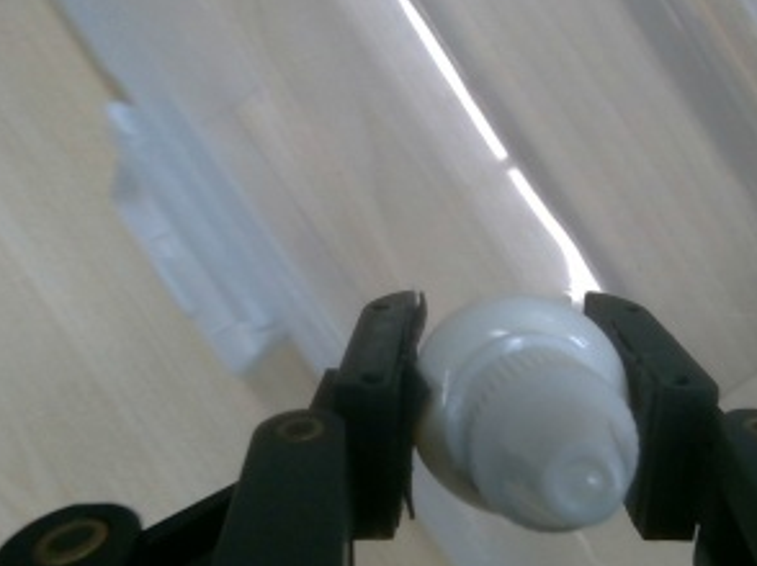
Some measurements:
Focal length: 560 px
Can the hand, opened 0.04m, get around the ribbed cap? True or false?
True.
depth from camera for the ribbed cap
About 0.069m.
